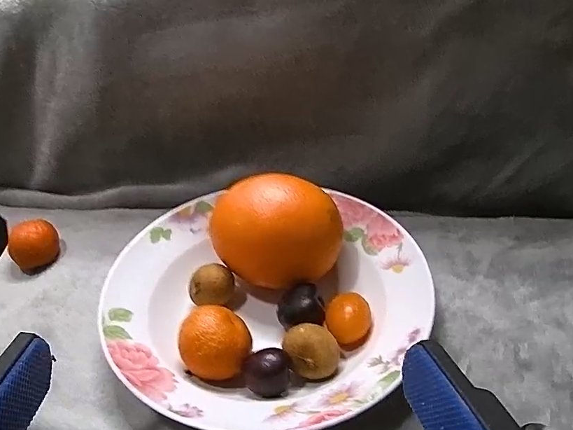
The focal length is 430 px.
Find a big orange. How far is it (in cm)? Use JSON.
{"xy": [273, 226], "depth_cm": 21.9}
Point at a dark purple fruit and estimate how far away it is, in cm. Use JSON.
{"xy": [265, 368], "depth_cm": 18.6}
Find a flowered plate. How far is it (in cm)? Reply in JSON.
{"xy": [145, 302], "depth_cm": 24.0}
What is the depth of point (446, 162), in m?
0.268
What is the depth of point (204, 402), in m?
0.180
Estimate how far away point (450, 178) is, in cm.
27.4
